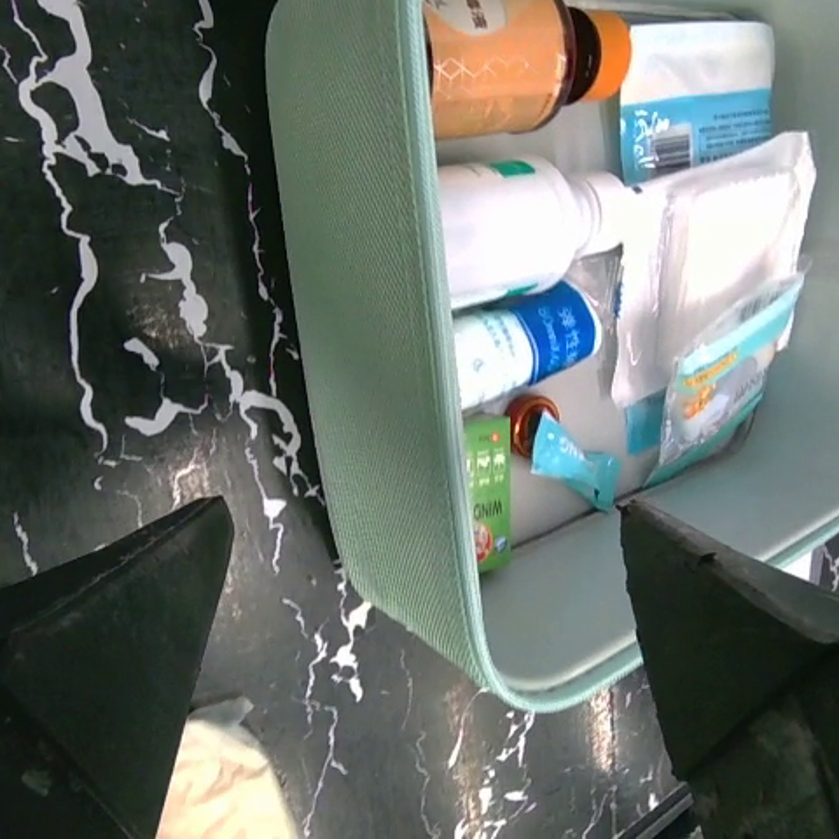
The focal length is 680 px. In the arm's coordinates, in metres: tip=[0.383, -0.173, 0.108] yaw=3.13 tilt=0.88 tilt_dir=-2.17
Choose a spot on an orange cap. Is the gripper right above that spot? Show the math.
Orange cap: pixel (612, 56)
Spot straight below the gripper: (261, 440)
Error right in the image ≈ 0.107 m
Error up in the image ≈ 0.127 m
Image right, in the arm's axes = (cos(yaw), sin(yaw)) = (cos(3.13), sin(3.13)) = (-1.000, 0.012)
Image up, in the arm's axes = (-sin(yaw), cos(yaw)) = (-0.012, -1.000)
Move = error right × image right + error up × image up = 0.107 × (-1.000, 0.012) + 0.127 × (-0.012, -1.000) = (-0.109, -0.126) m
Goal = tip + move = (0.383, -0.173) + (-0.109, -0.126) = (0.274, -0.299) m
Length of the move = √((-0.109)² + (-0.126)²) = 0.167 m
Lined up (within 0.02 m)? 0.167 ≥ 0.02, so no
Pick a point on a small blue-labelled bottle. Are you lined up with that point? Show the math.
Small blue-labelled bottle: pixel (523, 341)
Spot straight below the gripper: (261, 440)
Error right in the image ≈ 0.079 m
Error up in the image ≈ 0.034 m
Image right, in the arm's axes = (cos(yaw), sin(yaw)) = (cos(3.13), sin(3.13)) = (-1.000, 0.012)
Image up, in the arm's axes = (-sin(yaw), cos(yaw)) = (-0.012, -1.000)
Move = error right × image right + error up × image up = 0.079 × (-1.000, 0.012) + 0.034 × (-0.012, -1.000) = (-0.079, -0.033) m
Goal = tip + move = (0.383, -0.173) + (-0.079, -0.033) = (0.304, -0.206) m
Length of the move = √((-0.079)² + (-0.033)²) = 0.086 m
Lined up (within 0.02 m)? 0.086 ≥ 0.02, so no
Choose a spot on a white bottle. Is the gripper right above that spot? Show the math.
White bottle: pixel (514, 217)
Spot straight below the gripper: (261, 440)
Error right in the image ≈ 0.064 m
Error up in the image ≈ 0.072 m
Image right, in the arm's axes = (cos(yaw), sin(yaw)) = (cos(3.13), sin(3.13)) = (-1.000, 0.012)
Image up, in the arm's axes = (-sin(yaw), cos(yaw)) = (-0.012, -1.000)
Move = error right × image right + error up × image up = 0.064 × (-1.000, 0.012) + 0.072 × (-0.012, -1.000) = (-0.065, -0.071) m
Goal = tip + move = (0.383, -0.173) + (-0.065, -0.071) = (0.318, -0.244) m
Length of the move = √((-0.065)² + (-0.071)²) = 0.096 m
Lined up (within 0.02 m)? 0.096 ≥ 0.02, so no
